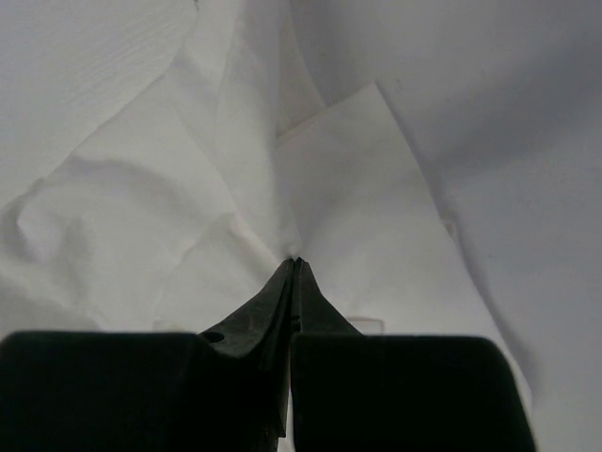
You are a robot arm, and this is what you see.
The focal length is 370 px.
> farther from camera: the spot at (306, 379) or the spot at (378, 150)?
the spot at (378, 150)
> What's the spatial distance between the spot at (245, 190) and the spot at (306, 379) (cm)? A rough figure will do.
approx. 17 centimeters
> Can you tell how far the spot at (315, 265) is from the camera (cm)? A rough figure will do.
approx. 21 centimeters
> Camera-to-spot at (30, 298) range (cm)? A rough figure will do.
approx. 23 centimeters
